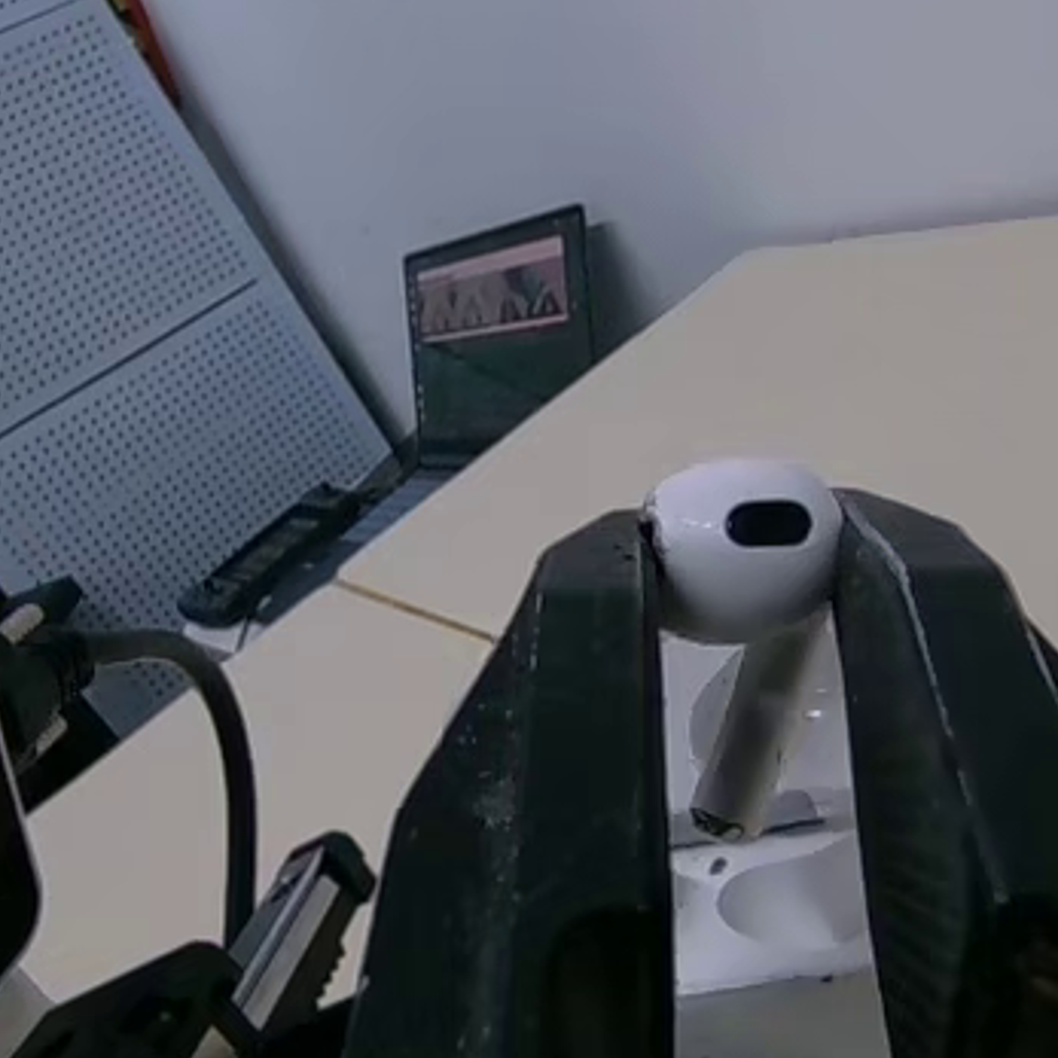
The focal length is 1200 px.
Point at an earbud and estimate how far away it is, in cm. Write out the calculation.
Location: (742, 525)
Edge pixels: (733, 461), (763, 633)
Size in the image = √((763 - 733)² + (633 - 461)²) = 175 px
Physical size ≈ 1.4 cm
Depth = focal length × physical size / size in the image = 1200 × 1.4 / 175 = 9.6 cm
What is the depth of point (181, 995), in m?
0.15
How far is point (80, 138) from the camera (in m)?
1.15
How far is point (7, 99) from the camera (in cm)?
111.2
